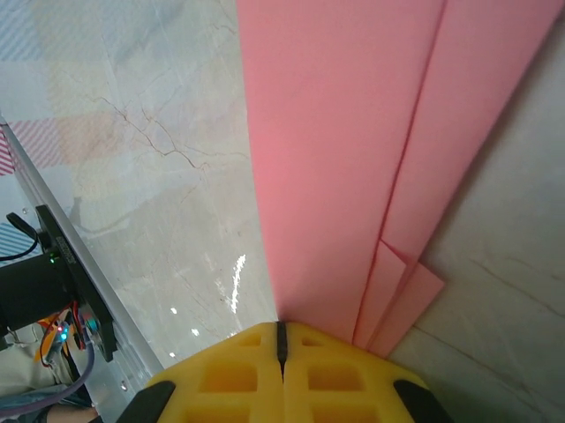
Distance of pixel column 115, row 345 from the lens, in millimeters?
The camera is 317 mm from pixel column 115, row 345.

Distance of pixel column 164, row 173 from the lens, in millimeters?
The camera is 125 mm from pixel column 164, row 173.

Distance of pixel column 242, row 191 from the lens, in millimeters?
The camera is 92 mm from pixel column 242, row 191.

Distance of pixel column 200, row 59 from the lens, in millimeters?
The camera is 88 mm from pixel column 200, row 59.

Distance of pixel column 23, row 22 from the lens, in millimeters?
The camera is 215 mm from pixel column 23, row 22.

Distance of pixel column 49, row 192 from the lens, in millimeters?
The camera is 350 mm from pixel column 49, row 192.

